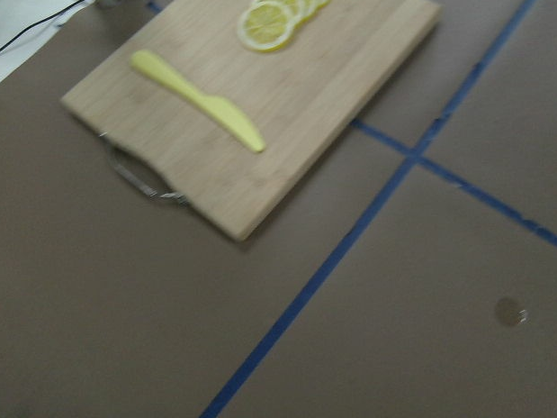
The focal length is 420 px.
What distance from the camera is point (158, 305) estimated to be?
0.348 meters

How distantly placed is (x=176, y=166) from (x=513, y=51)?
1.158 feet

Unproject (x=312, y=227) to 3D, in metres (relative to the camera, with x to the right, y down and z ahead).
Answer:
(0.030, 0.016, 0.363)

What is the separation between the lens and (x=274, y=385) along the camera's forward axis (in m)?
0.319

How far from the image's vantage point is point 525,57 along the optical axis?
0.417 m

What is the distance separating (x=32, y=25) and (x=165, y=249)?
32.9cm

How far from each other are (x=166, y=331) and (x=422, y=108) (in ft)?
1.007

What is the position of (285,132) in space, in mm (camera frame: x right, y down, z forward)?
(7, -70, 388)

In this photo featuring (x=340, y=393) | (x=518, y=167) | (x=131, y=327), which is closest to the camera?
(x=340, y=393)

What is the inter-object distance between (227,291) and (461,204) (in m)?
0.214

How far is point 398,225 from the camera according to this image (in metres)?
0.359

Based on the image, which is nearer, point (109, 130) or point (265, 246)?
point (265, 246)

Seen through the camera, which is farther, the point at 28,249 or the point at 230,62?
the point at 230,62

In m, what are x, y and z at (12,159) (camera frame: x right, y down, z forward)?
(-0.263, -0.048, 0.414)

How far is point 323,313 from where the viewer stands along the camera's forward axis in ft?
1.100

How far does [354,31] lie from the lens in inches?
16.77

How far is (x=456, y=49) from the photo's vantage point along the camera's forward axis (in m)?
0.426

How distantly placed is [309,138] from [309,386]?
0.210 m

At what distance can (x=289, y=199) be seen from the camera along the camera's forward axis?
1.226ft

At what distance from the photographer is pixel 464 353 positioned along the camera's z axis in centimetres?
31.7

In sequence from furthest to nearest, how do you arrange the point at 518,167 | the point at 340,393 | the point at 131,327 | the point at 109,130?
the point at 109,130
the point at 518,167
the point at 131,327
the point at 340,393

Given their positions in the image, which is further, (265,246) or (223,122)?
(223,122)

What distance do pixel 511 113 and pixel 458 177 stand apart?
88 mm
